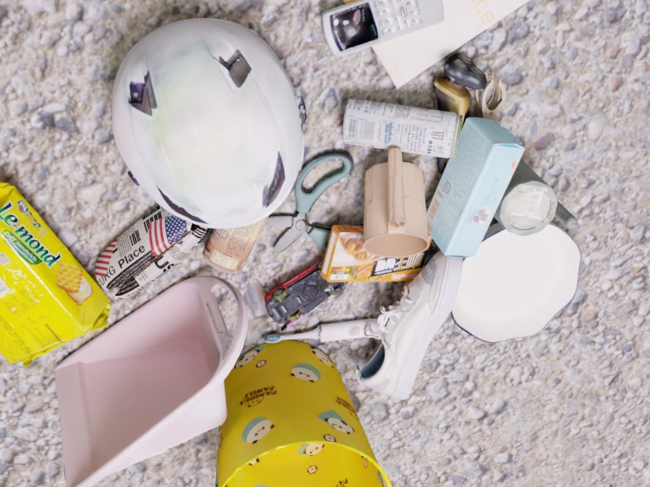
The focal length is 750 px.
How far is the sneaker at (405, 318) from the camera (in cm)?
105.0
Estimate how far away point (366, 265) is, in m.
1.019
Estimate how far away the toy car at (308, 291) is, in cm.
104.7
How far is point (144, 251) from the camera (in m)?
0.940
